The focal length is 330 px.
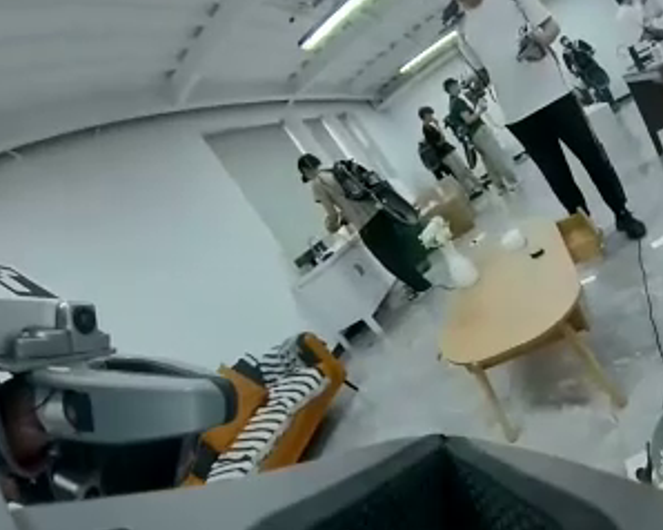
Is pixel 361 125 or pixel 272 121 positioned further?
pixel 361 125

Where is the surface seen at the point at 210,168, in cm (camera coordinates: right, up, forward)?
(-114.9, 88.2, 320.6)

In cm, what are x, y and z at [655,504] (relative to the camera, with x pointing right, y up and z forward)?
(6.4, -5.3, 3.9)

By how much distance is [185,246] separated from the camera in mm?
2702

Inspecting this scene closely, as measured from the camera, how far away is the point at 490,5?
4.297 feet

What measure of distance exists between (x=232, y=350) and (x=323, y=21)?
284.0 cm

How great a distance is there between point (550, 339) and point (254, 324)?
2333 millimetres

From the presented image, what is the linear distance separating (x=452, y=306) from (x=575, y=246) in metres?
0.546

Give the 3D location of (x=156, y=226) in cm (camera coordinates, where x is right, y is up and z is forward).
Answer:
(-133.4, 29.0, 261.0)

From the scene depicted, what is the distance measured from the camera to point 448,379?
1.655 metres

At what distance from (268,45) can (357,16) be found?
117.2cm

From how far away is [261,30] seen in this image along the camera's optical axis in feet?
9.772

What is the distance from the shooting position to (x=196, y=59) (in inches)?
104.37

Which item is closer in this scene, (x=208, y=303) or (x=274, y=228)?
(x=208, y=303)

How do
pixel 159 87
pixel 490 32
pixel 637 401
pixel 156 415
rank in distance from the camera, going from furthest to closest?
pixel 159 87
pixel 490 32
pixel 637 401
pixel 156 415

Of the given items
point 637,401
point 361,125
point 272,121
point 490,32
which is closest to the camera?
point 637,401

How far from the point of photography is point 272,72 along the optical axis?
3.905 meters

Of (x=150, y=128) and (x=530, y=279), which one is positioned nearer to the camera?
(x=530, y=279)

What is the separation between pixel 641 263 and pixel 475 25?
1.496m

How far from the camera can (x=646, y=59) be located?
138.7cm

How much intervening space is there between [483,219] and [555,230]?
8.821 feet

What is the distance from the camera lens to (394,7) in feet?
11.088

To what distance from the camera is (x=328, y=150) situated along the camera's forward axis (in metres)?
4.987
